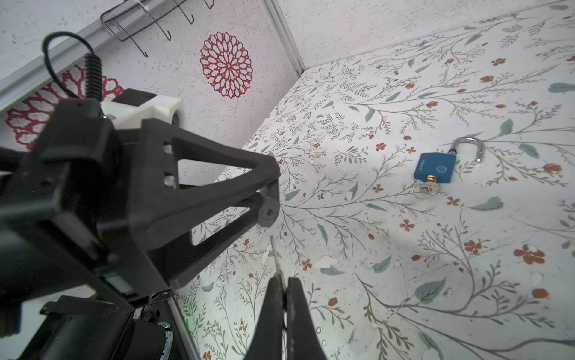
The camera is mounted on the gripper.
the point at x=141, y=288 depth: 105 millimetres
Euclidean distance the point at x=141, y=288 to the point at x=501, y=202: 312 millimetres
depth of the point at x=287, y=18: 678 millimetres
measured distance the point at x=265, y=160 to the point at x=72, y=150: 87 millimetres
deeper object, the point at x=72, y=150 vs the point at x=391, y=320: the point at x=391, y=320
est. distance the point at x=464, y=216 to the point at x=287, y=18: 733 millimetres
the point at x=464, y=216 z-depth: 213 millimetres
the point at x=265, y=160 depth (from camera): 132 millimetres
